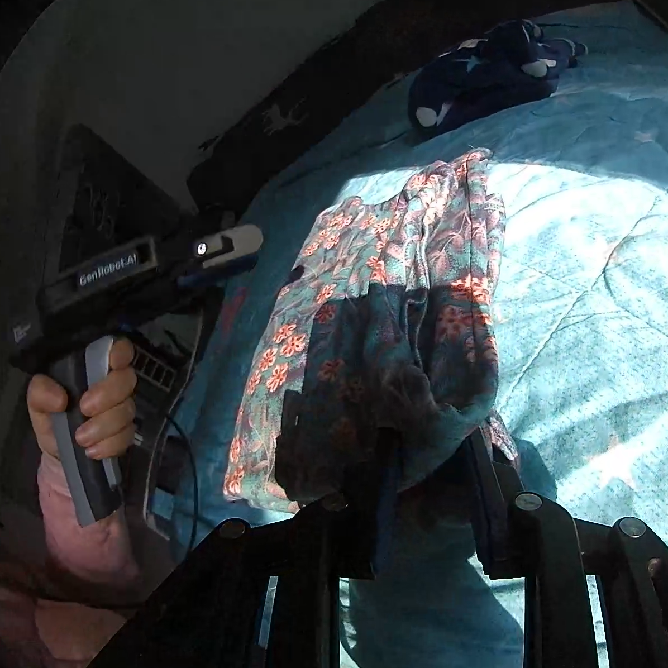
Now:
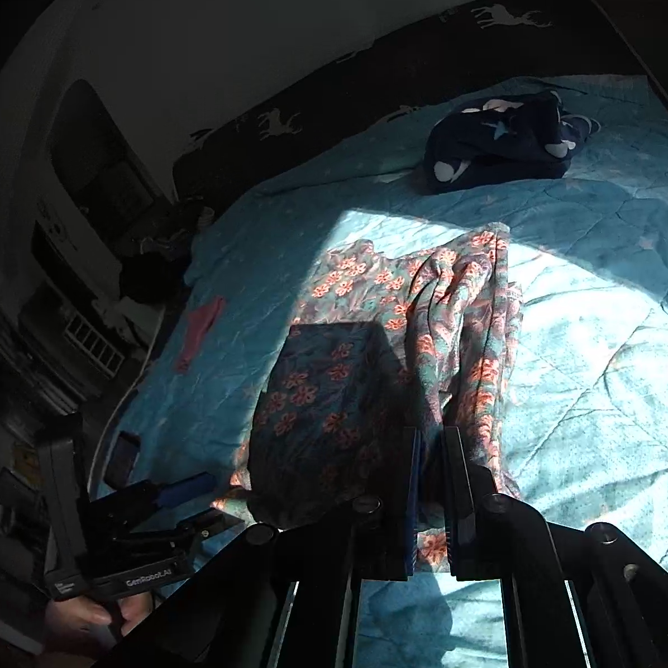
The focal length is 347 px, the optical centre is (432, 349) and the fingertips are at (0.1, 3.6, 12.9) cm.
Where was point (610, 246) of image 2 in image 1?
[603, 145]
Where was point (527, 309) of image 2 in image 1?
[511, 219]
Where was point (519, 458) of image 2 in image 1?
[504, 383]
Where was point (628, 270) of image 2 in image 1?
[625, 163]
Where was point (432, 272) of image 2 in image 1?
[405, 202]
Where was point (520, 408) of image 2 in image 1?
[506, 325]
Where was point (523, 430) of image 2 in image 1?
[509, 349]
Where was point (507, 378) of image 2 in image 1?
[491, 294]
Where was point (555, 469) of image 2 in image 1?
[548, 392]
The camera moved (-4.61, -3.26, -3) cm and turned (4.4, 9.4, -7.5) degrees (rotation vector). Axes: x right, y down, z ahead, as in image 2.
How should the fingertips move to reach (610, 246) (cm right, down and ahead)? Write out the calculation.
In image 1: (603, 145)
Lens distortion: too large to triangulate
Depth ≈ 27.5 cm
Right of the camera ≈ 16.2 cm
Down from the camera ≈ -9.3 cm
Offset = (right, down, depth) - fingertips = (16.2, -9.3, 27.5) - (0.1, 3.6, 12.9) = (16.1, -12.9, 14.6) cm
Between the fingers? no
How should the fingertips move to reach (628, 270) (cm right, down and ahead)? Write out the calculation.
In image 1: (625, 163)
Lens distortion: too large to triangulate
Depth ≈ 25.1 cm
Right of the camera ≈ 16.5 cm
Down from the camera ≈ -6.6 cm
Offset = (right, down, depth) - fingertips = (16.5, -6.6, 25.1) - (0.1, 3.6, 12.9) = (16.4, -10.2, 12.2) cm
Between the fingers? no
